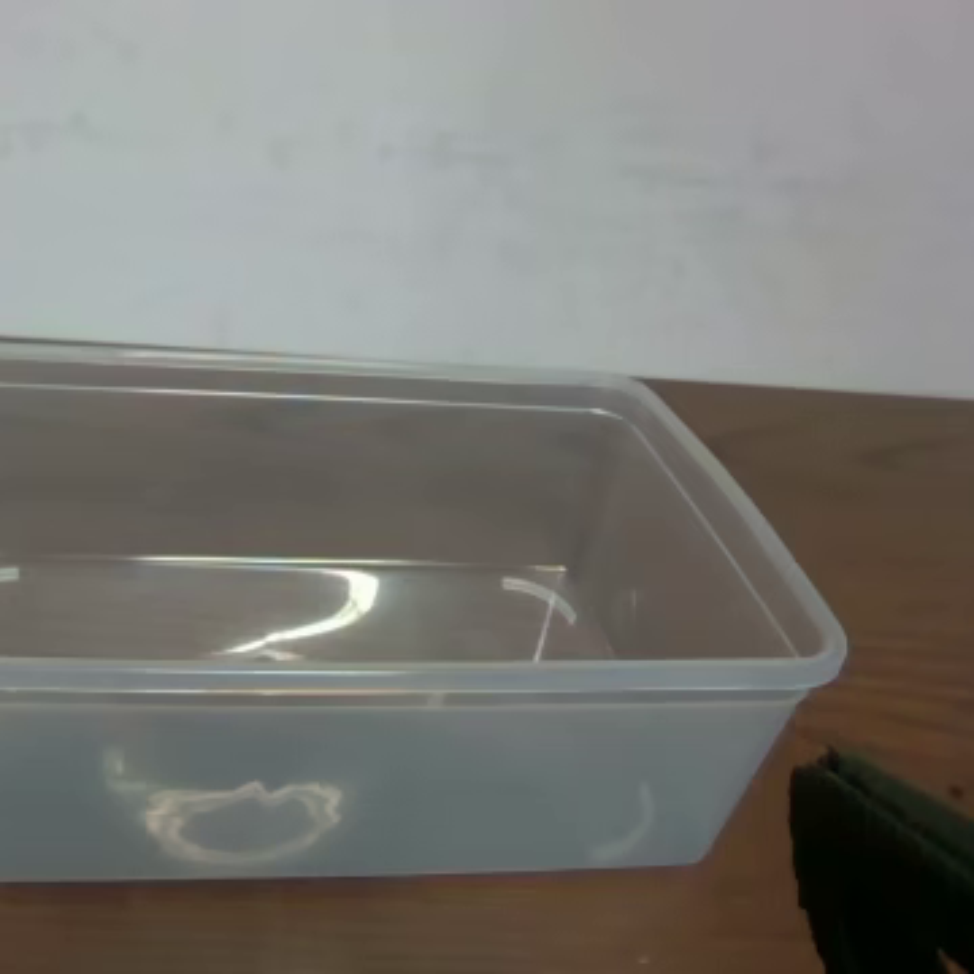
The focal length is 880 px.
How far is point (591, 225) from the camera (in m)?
0.575
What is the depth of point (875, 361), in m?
0.633
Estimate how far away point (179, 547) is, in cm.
40.7
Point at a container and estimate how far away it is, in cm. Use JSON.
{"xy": [204, 612], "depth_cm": 37.8}
